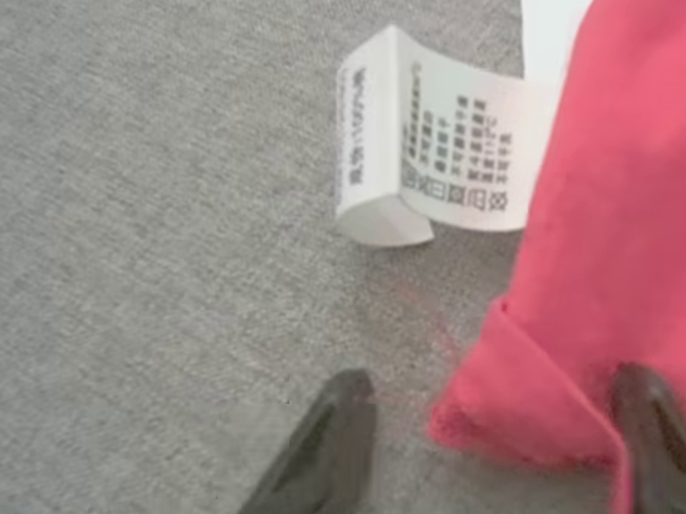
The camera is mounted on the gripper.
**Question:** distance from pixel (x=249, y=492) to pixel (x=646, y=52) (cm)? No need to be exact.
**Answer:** roughly 9 cm

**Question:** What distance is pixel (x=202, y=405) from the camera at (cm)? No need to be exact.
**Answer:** roughly 11 cm

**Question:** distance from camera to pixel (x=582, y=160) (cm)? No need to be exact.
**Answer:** roughly 10 cm

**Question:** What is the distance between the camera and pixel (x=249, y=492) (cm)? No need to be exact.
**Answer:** roughly 10 cm

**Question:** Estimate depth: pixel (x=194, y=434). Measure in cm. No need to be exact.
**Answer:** roughly 10 cm

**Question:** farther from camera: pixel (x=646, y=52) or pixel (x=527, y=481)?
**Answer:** pixel (x=646, y=52)

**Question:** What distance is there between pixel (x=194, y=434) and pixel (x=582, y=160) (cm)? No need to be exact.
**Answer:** roughly 6 cm

